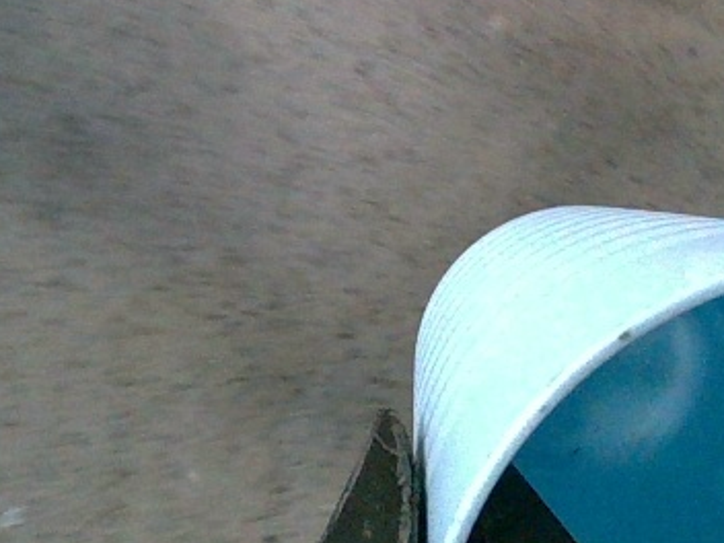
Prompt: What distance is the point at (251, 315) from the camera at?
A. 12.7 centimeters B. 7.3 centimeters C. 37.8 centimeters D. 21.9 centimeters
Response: D

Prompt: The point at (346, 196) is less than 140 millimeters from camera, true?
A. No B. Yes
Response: A

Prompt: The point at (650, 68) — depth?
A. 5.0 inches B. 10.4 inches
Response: B

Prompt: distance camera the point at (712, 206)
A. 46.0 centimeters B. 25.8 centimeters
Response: B

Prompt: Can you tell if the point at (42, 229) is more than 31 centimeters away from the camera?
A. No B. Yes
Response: A

